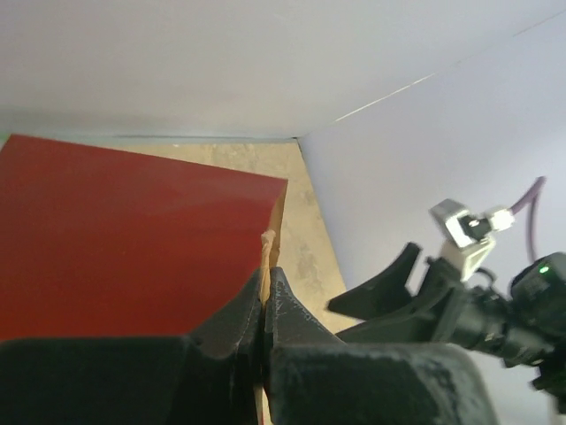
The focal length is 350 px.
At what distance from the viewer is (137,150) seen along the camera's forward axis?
0.515 m

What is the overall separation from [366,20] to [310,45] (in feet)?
0.244

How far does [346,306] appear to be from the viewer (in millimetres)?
388

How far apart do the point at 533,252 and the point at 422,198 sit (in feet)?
0.826

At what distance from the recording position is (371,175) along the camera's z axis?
0.879m

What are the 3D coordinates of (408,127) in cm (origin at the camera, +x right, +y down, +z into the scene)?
(28.7, -20.8, 81.6)

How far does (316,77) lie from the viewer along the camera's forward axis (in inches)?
21.97

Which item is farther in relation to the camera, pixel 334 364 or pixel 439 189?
pixel 439 189

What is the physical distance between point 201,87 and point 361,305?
13.39 inches

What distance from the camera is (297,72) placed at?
0.513 meters

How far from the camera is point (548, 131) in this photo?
26.63 inches

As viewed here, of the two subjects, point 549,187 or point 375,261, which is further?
point 375,261

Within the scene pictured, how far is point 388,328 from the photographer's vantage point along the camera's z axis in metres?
0.309

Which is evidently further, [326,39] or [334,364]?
[326,39]

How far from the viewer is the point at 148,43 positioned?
1.072ft

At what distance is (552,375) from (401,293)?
156 millimetres

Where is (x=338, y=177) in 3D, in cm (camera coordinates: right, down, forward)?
(13.7, -10.2, 92.8)
